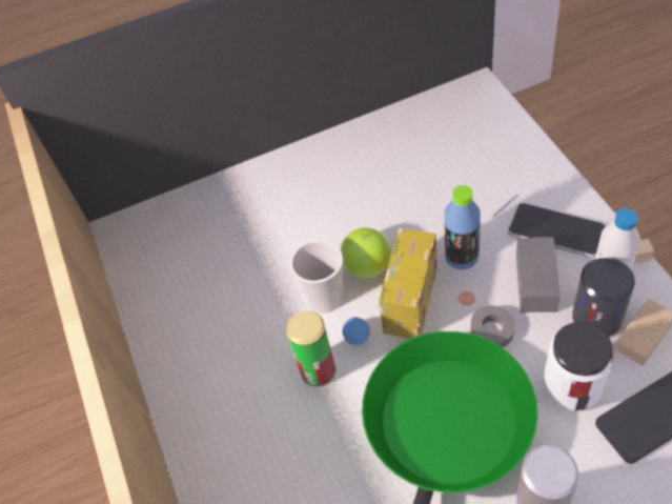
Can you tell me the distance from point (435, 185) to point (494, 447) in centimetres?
48.5

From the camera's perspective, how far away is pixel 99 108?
1257mm

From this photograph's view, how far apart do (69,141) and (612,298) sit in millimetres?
859

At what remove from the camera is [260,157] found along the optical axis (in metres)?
1.47

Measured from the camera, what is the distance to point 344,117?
148.4 centimetres

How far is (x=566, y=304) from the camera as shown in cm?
120.6

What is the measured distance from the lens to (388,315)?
3.822 ft

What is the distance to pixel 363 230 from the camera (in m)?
1.24

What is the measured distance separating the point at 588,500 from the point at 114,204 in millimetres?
911

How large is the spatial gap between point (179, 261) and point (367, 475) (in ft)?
1.62

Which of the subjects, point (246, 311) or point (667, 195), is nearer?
point (246, 311)

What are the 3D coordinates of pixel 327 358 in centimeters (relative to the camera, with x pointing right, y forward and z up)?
(-1.2, 112.5, -15.0)

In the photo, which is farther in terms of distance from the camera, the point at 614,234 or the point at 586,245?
the point at 586,245

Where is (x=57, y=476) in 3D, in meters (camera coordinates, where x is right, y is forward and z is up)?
(-0.687, 1.992, -0.553)

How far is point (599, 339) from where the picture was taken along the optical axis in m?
1.04

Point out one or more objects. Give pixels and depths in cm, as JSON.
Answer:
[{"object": "can", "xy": [547, 477], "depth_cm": 93.1}, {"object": "box", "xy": [408, 283], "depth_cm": 115.2}, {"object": "jar", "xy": [577, 365], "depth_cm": 101.9}]

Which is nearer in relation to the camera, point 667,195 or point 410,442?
point 410,442

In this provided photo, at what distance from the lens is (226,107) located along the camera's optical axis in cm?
135.6
